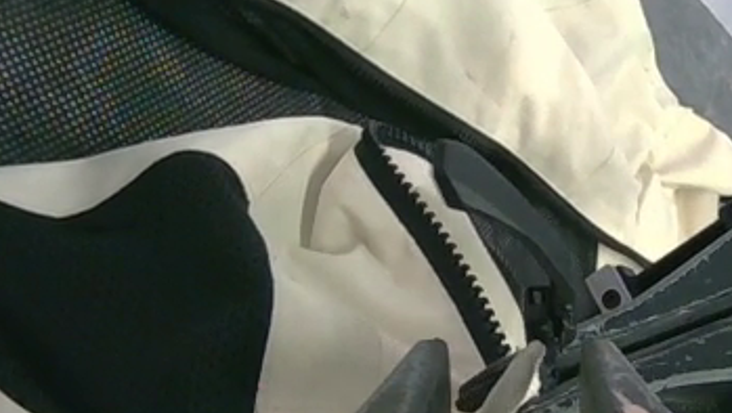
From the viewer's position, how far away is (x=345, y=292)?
11.69 inches

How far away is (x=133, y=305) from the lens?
0.26 metres

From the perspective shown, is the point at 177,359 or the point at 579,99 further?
the point at 579,99

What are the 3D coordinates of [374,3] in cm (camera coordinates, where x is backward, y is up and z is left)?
(-35.7, 7.8, -0.5)

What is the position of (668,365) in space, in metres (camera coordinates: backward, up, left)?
(-0.184, -0.034, -0.064)

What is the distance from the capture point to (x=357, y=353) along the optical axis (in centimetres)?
29.4

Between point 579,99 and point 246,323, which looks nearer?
point 246,323

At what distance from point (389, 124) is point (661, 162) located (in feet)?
0.87

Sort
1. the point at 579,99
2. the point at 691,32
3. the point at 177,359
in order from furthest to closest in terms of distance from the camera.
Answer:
the point at 691,32 > the point at 579,99 > the point at 177,359

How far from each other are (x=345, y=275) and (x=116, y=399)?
0.268ft

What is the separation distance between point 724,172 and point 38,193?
1.614ft

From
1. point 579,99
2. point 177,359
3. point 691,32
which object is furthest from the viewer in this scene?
point 691,32

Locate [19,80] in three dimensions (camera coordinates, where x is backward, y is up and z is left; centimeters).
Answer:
(-29.2, 3.7, 10.1)

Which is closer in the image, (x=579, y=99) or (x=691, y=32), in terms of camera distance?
(x=579, y=99)

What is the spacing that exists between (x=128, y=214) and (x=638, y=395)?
0.20m

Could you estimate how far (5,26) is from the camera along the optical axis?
292mm

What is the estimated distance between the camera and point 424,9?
375 mm

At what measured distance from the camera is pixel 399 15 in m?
0.37

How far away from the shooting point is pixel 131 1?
326 millimetres

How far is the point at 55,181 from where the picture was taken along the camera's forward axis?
0.926ft

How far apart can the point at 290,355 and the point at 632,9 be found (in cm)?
36.9

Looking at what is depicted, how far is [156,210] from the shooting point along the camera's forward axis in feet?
0.93

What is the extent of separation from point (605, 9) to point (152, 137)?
0.32m
